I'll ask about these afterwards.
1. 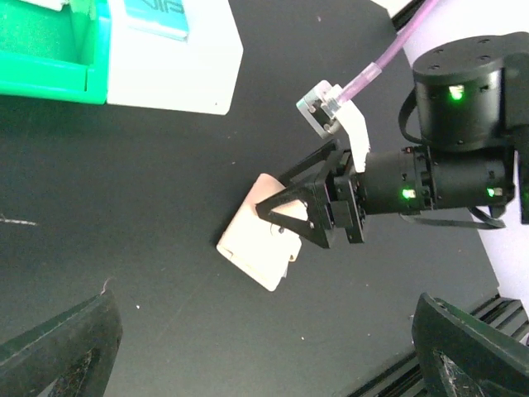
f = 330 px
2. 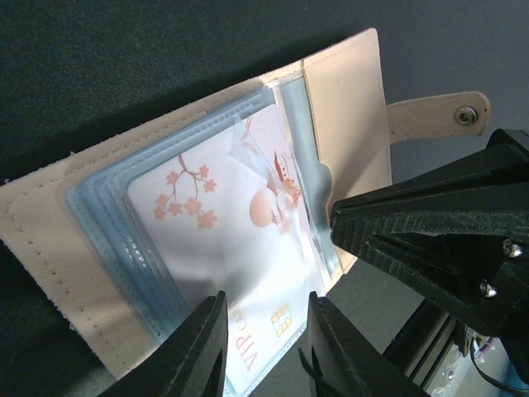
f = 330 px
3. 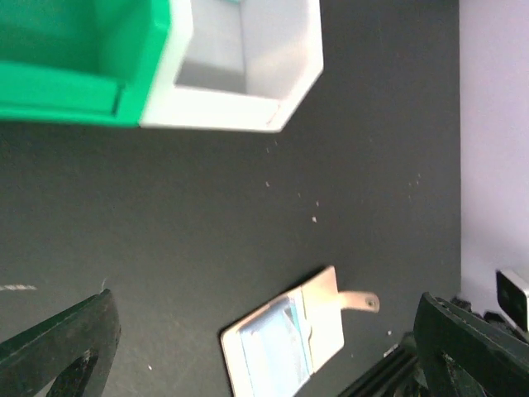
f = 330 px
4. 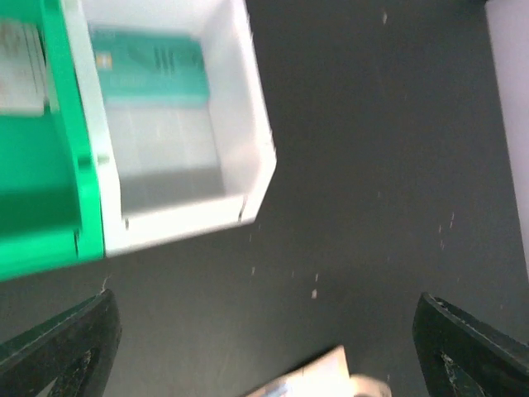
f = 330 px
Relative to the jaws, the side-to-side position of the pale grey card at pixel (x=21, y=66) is seventeen centimetres to the left.
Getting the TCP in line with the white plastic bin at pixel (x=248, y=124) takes two centimetres to the left and two centimetres up.
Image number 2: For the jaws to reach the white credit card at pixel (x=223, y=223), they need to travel one centimetre to the left, two centimetres up and two centimetres forward.
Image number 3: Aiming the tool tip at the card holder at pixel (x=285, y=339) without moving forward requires two centimetres to the right and nineteen centimetres down.
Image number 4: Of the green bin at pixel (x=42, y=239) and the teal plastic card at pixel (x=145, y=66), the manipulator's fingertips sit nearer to the green bin.
